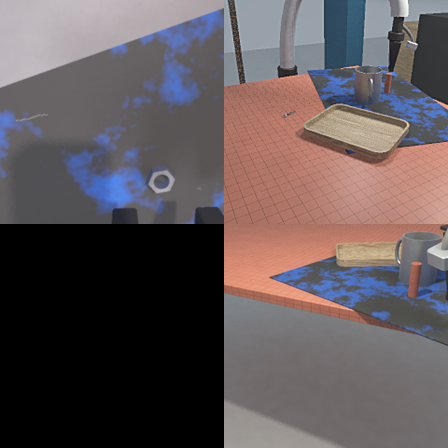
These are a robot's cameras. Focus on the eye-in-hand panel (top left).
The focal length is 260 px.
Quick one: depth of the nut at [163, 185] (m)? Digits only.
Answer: 0.14
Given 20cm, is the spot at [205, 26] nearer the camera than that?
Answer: Yes.
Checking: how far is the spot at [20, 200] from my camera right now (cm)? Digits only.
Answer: 15
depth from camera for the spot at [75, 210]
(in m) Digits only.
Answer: 0.15
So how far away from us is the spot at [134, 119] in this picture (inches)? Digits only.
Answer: 5
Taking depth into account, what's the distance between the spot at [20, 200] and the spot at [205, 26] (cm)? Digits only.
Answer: 14
